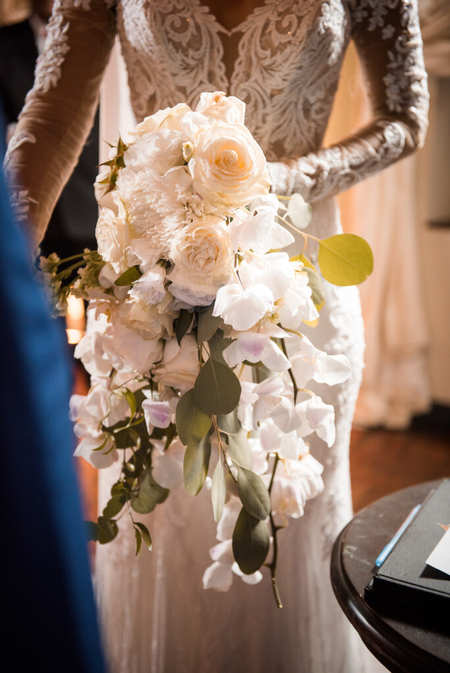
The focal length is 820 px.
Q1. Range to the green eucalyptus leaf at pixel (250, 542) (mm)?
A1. 877

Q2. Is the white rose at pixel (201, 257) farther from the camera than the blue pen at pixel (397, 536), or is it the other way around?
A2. blue pen

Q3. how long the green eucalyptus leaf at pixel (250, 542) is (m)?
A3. 0.072

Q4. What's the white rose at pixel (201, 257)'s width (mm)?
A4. 60

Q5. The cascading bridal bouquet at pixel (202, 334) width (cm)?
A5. 30.9

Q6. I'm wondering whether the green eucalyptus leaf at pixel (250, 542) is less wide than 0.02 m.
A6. Nope

